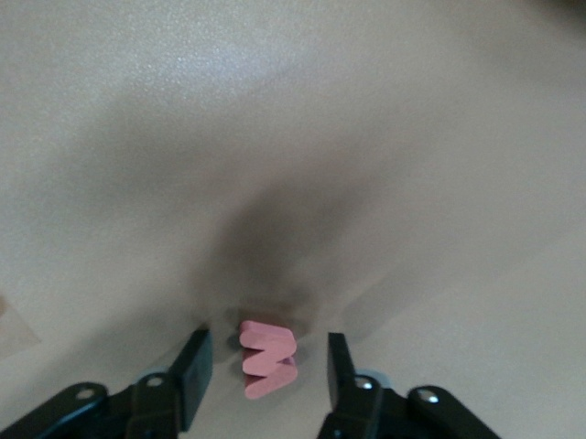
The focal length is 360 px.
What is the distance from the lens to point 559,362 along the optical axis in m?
0.191

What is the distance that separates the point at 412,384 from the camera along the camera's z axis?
17.9 cm

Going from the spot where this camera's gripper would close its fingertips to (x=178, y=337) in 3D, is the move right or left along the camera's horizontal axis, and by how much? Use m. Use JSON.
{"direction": "left", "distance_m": 0.039}

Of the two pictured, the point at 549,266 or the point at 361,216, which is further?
the point at 549,266

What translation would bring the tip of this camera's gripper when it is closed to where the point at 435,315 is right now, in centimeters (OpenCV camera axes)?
(7.8, -1.4, 0.5)

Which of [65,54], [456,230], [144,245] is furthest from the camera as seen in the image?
[456,230]

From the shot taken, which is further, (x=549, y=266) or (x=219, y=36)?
(x=549, y=266)

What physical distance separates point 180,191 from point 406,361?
13.3 cm

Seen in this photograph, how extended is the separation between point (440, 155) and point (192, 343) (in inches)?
5.04

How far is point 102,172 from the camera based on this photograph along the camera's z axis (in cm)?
12.8

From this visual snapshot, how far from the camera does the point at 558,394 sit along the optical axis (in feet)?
0.648

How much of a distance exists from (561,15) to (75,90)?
0.183m

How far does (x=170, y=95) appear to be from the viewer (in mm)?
125

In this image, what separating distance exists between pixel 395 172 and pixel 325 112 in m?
0.038

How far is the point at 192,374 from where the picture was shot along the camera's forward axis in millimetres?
128

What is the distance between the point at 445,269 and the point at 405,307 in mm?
26

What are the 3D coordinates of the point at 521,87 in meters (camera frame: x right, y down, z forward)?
(0.093, -0.055, 0.144)

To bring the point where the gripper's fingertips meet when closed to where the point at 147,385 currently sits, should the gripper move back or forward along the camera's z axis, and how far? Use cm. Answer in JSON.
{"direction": "back", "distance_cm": 5.2}

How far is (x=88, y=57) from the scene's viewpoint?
0.385 feet

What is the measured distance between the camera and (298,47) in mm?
127

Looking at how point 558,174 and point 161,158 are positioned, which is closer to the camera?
point 161,158

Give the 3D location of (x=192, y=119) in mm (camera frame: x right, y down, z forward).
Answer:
(-37, -37, 128)

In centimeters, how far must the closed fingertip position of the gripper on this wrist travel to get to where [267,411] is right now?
3.2

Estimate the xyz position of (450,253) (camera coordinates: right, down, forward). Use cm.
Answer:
(7.0, 1.5, 16.1)

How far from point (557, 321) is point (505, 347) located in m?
0.030

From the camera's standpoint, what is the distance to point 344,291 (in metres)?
0.158

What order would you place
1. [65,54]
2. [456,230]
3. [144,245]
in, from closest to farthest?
[65,54], [144,245], [456,230]
